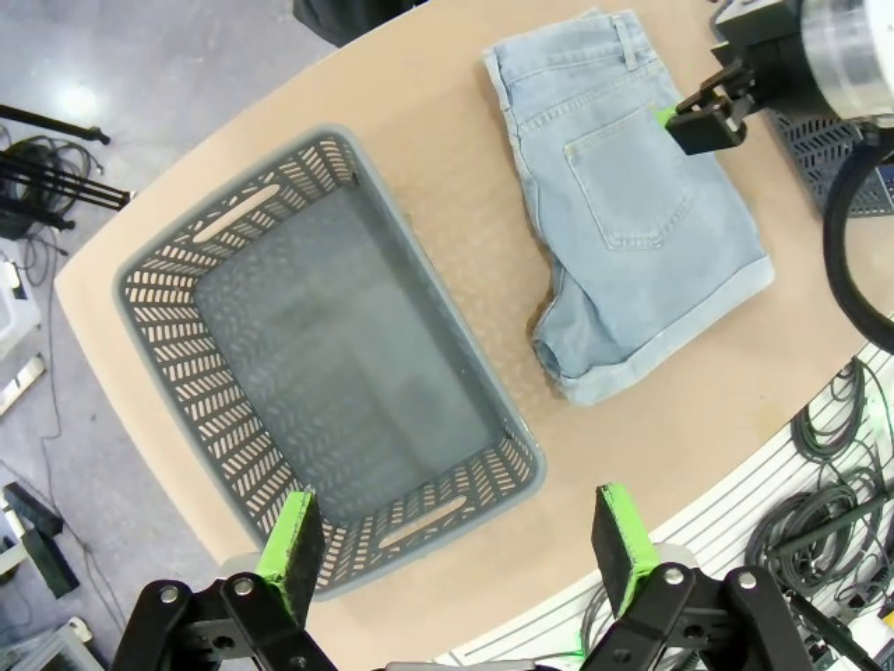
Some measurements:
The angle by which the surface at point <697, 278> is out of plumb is 83°.
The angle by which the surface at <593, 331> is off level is 29°.
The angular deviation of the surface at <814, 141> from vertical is 3°.
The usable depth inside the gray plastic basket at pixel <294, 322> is 119 millimetres.
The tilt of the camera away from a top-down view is 4°.
